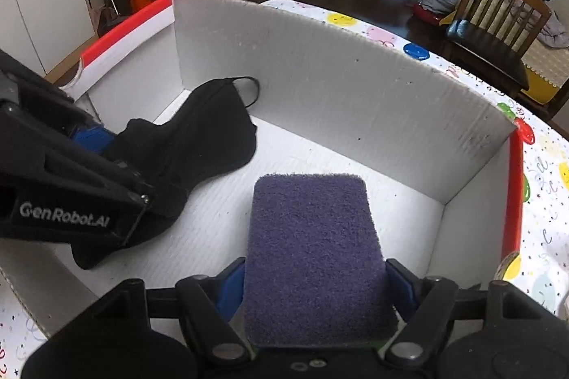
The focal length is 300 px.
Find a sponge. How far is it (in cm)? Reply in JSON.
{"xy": [313, 258], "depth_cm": 13.6}
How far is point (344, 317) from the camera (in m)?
0.117
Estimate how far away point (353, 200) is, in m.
0.160
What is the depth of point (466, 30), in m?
1.141
